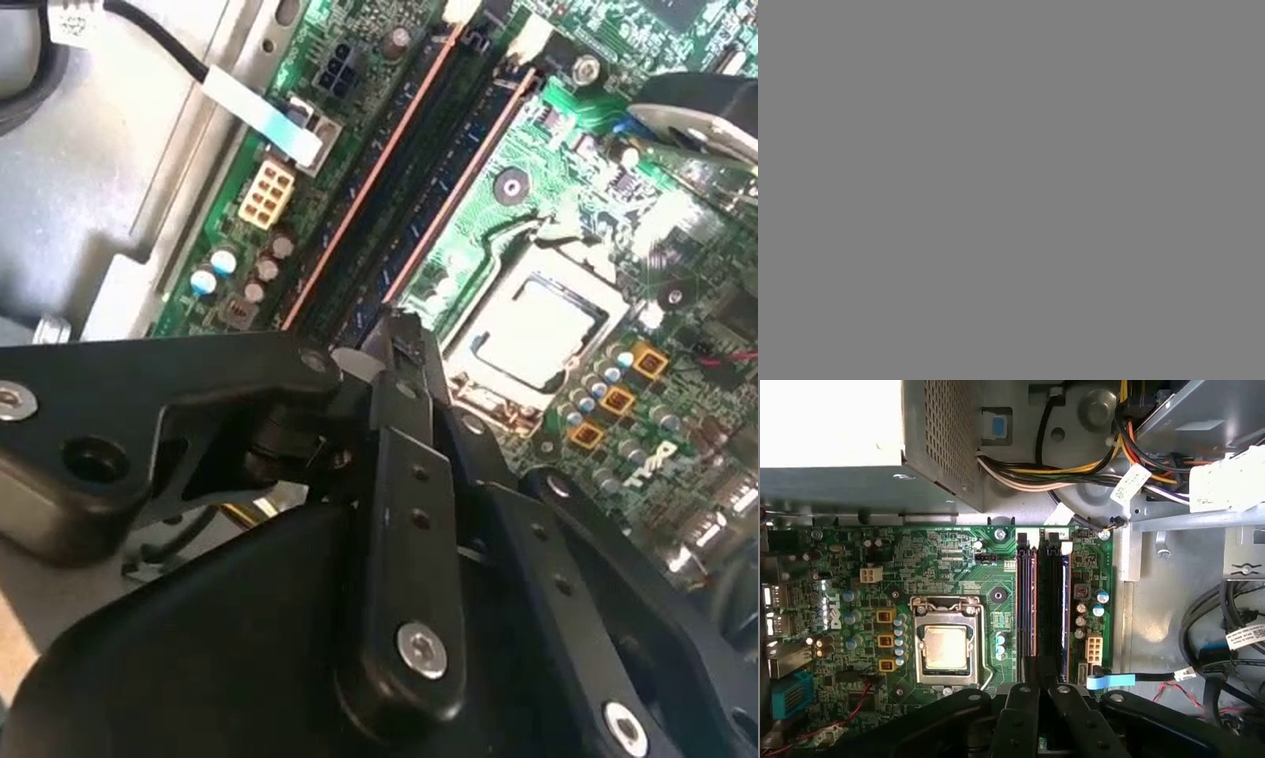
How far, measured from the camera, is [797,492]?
4.65 inches

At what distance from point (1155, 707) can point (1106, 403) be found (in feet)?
0.67

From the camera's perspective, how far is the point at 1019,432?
22.0cm

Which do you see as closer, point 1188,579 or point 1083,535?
point 1083,535

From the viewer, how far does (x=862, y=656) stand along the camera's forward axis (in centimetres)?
23.3

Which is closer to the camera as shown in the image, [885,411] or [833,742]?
[885,411]

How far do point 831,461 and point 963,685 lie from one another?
0.616 ft

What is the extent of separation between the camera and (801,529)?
8.77 inches

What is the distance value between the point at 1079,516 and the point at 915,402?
0.491ft

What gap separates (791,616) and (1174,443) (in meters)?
0.28

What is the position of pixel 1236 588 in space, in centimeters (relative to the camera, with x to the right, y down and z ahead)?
(15.3, 1.1, 21.2)

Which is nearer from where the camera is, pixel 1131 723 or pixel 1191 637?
pixel 1131 723

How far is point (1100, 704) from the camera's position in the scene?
0.355ft

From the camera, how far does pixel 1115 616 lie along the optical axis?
234 mm

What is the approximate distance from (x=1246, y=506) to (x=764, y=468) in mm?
142

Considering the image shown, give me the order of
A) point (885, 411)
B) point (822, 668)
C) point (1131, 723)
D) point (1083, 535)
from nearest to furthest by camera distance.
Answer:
point (885, 411)
point (1131, 723)
point (1083, 535)
point (822, 668)

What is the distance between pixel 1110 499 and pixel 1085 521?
31 mm

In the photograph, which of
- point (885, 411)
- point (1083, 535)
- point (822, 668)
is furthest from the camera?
point (822, 668)

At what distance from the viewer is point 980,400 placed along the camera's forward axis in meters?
0.21

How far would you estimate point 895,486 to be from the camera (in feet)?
0.35

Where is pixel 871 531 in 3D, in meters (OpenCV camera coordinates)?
(-0.101, -0.029, 0.221)

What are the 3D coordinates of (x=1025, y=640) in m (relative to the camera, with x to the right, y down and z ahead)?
(0.009, 0.048, 0.220)

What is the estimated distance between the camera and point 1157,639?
0.793ft
